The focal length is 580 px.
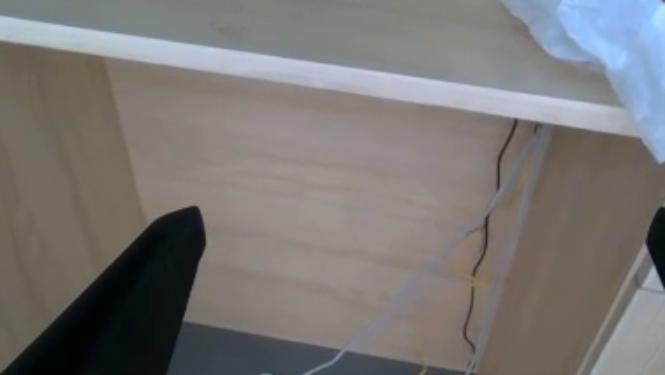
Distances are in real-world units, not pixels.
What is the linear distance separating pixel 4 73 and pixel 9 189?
0.524ft

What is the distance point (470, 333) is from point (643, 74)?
0.937 m

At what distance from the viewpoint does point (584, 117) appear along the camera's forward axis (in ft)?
1.219

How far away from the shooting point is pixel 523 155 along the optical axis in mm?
906

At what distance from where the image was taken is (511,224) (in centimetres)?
98.6

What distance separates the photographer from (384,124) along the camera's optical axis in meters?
0.974

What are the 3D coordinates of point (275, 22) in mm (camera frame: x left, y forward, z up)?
(39, 458, 123)

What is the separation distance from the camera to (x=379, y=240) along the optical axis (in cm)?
111.9

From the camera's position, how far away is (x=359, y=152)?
1.018 metres

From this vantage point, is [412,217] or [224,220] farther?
[224,220]

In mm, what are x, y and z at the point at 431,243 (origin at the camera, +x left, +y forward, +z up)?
(-195, 1087, -106)

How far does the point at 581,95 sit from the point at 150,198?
977 mm

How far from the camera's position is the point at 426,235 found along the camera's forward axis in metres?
1.079

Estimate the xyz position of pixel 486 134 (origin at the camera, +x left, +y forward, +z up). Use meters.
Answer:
(-0.254, 0.931, 0.085)

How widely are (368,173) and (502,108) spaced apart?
0.656 m

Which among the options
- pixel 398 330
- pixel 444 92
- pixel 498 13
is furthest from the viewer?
pixel 398 330

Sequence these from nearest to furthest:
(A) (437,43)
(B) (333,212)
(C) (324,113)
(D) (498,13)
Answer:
(A) (437,43) → (D) (498,13) → (C) (324,113) → (B) (333,212)

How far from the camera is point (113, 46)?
0.434m

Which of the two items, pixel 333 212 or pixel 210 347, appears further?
pixel 210 347

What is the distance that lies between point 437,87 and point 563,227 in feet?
1.299

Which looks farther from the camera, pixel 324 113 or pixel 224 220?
pixel 224 220

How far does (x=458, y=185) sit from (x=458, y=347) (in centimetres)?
42.2

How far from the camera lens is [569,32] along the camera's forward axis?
328 mm
